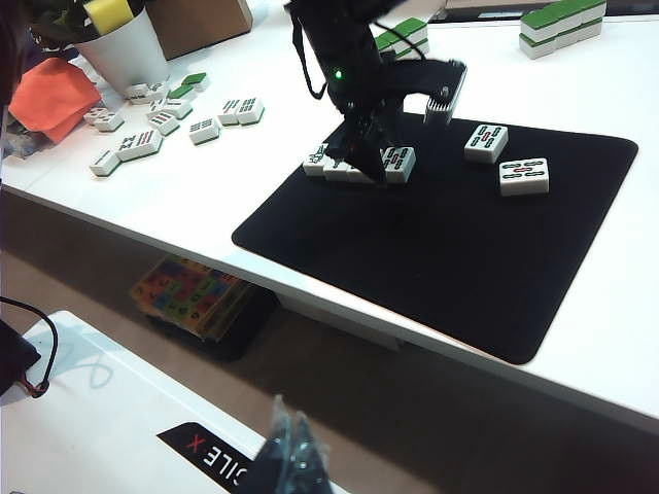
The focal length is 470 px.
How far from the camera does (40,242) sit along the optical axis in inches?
85.25

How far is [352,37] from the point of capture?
1.362 feet

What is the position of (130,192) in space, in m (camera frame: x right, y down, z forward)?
(-0.314, -0.081, 0.719)

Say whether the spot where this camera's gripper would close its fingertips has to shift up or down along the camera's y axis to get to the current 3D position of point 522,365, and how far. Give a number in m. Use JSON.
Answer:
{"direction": "down", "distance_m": 0.055}

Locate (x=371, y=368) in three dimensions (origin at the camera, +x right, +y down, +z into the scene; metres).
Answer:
(0.095, 0.329, 1.248)

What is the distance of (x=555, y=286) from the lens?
39.4 cm

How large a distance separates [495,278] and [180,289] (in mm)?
1168

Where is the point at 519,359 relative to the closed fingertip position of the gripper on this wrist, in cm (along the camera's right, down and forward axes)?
(15.1, 5.1, 26.7)

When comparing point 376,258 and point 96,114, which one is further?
point 96,114

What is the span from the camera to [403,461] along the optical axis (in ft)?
3.496

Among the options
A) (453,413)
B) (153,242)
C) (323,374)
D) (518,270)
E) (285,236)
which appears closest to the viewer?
(518,270)

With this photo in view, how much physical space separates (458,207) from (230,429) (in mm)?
306

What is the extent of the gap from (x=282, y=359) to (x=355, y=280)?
947mm

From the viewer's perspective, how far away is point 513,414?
1071 mm

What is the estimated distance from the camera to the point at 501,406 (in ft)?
3.579

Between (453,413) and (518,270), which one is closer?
(518,270)

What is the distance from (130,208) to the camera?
68.7cm

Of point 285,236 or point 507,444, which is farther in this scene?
point 507,444

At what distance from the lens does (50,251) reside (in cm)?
209.2

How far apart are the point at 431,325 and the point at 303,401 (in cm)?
91.6

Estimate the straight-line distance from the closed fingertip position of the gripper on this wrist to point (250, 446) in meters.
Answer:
0.284

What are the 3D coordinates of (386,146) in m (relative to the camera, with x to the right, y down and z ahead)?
(0.060, -0.116, 0.550)

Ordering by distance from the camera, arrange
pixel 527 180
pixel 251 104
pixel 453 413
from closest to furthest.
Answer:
pixel 527 180, pixel 251 104, pixel 453 413

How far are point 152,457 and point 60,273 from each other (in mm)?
1863

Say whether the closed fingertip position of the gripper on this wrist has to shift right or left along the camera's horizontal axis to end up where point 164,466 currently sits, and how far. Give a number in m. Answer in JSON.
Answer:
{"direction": "left", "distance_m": 0.124}

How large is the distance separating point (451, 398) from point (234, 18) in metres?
1.010

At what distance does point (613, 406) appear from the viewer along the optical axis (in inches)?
12.90
